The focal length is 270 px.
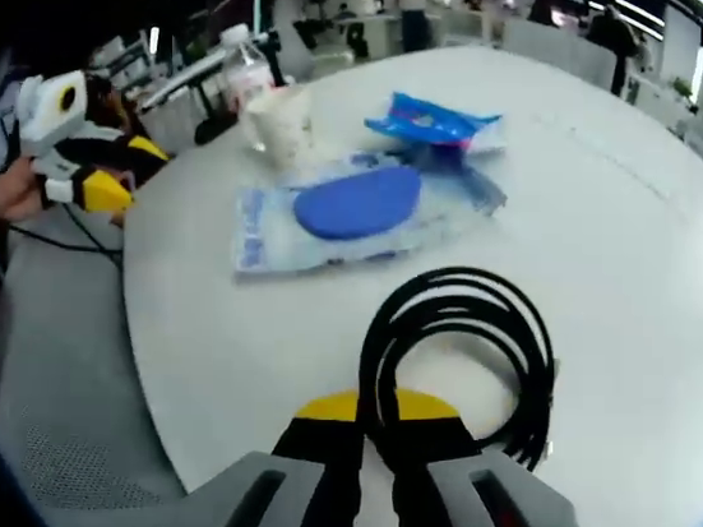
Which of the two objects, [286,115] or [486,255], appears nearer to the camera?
[486,255]

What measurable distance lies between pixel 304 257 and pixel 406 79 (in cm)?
44.2

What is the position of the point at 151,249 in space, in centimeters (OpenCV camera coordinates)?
(-24.4, -1.9, 26.4)

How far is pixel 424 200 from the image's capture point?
0.20 m

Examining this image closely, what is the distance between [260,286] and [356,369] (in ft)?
0.32

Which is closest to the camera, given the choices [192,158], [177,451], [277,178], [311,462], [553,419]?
[311,462]

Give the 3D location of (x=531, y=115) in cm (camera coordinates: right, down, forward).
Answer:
(27.0, -23.1, 30.3)

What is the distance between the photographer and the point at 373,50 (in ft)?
9.46

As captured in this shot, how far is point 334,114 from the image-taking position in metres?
0.36

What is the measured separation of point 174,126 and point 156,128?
0.12m

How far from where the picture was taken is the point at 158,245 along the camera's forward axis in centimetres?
26.3

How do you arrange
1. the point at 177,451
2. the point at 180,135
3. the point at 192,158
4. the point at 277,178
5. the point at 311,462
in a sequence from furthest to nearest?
the point at 180,135
the point at 192,158
the point at 277,178
the point at 177,451
the point at 311,462

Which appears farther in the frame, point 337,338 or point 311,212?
point 311,212

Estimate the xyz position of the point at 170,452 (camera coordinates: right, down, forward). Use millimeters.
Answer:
(-135, 134, 127)

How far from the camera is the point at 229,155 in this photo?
0.35 meters

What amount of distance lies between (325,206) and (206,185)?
0.20 meters

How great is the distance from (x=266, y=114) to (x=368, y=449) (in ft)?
0.89

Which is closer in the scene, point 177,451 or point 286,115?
point 177,451

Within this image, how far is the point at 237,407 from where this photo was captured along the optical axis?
0.14m

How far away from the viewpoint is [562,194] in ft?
0.66

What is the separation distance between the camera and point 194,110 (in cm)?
126.3

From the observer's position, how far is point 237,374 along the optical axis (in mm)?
159

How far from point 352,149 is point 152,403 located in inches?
12.51
